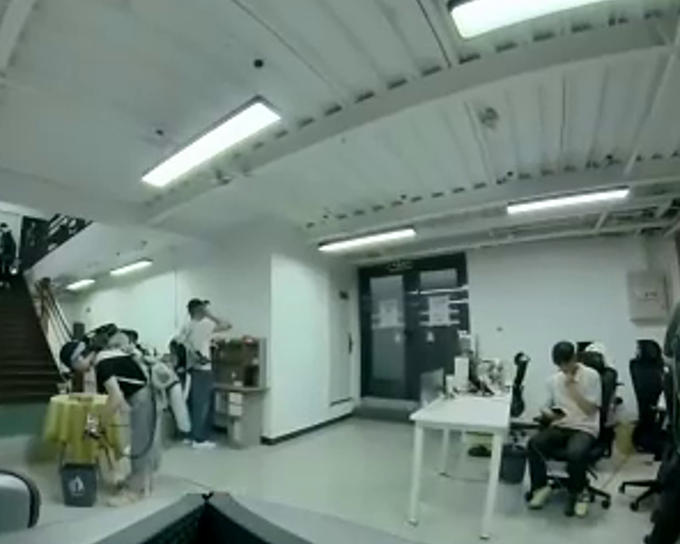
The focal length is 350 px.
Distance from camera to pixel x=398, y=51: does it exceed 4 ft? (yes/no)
Yes

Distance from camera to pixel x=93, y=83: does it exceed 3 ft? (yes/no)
Yes

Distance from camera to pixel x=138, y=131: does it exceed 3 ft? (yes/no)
Yes

